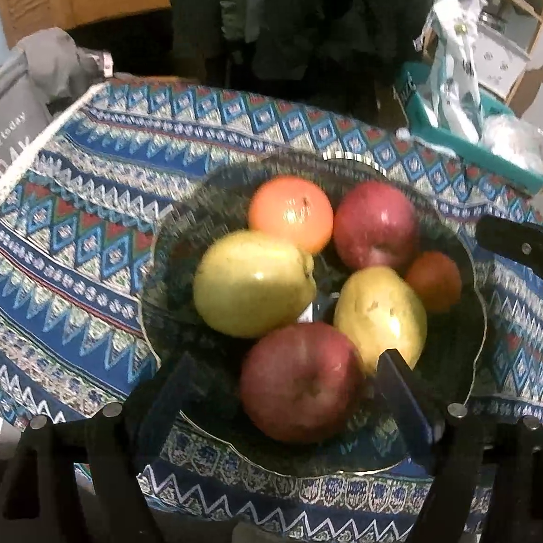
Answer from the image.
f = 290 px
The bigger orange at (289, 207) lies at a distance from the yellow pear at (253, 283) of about 6.6 cm.
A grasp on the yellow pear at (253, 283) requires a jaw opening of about 6.9 cm.
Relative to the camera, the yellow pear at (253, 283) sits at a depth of 15.7 cm.
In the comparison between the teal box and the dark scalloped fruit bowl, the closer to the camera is the dark scalloped fruit bowl.
